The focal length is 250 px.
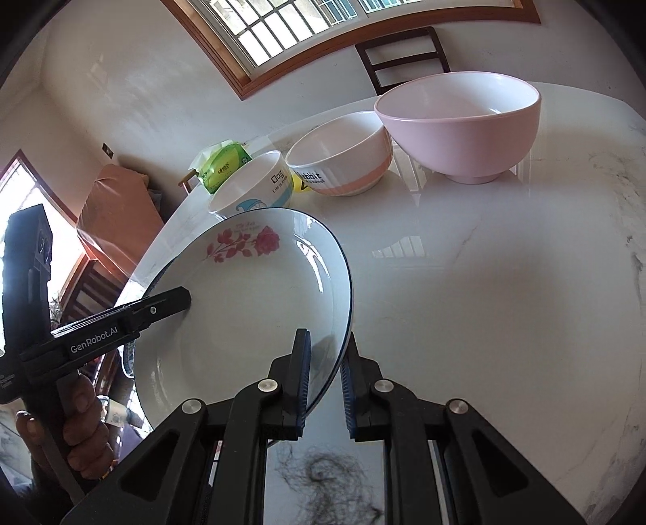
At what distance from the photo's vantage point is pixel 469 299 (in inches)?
5.22

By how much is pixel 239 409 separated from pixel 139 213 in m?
2.374

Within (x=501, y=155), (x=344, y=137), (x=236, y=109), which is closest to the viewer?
(x=501, y=155)

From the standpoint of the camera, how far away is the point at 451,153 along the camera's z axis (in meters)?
0.140

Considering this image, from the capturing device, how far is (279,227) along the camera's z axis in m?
0.173

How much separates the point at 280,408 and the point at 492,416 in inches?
4.18

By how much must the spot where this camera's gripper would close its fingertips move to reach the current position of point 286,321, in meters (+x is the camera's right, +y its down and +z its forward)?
(-0.023, -0.008, 0.022)

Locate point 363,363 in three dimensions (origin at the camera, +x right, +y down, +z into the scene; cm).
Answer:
(1.6, 3.4, 9.0)

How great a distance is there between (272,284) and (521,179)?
23.1 cm

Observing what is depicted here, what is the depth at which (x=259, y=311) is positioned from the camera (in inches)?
6.39

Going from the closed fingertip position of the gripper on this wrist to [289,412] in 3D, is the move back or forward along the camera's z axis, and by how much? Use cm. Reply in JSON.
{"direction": "back", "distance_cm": 6.1}

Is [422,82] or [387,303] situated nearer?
[387,303]

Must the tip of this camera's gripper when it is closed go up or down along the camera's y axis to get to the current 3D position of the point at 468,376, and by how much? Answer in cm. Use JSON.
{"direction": "down", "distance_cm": 1.8}

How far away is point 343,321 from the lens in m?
0.113

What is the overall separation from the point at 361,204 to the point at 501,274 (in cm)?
14.7

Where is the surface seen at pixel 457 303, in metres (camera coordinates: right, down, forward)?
(0.083, 0.018, 0.136)

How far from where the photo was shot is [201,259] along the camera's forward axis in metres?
0.189

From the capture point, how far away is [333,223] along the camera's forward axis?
236 millimetres

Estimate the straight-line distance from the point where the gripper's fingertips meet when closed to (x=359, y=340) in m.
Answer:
0.035

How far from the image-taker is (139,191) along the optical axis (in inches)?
66.86

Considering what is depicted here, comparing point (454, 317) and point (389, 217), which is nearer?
point (454, 317)

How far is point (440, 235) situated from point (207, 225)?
397 mm

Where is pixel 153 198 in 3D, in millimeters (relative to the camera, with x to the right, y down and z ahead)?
(-1597, -724, 1877)

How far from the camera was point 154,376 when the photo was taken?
0.445 ft

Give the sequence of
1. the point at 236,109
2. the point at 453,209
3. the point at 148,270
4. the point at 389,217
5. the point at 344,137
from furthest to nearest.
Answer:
the point at 236,109, the point at 148,270, the point at 344,137, the point at 389,217, the point at 453,209

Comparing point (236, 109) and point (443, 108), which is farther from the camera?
point (236, 109)

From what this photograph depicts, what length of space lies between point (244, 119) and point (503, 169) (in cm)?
142.2
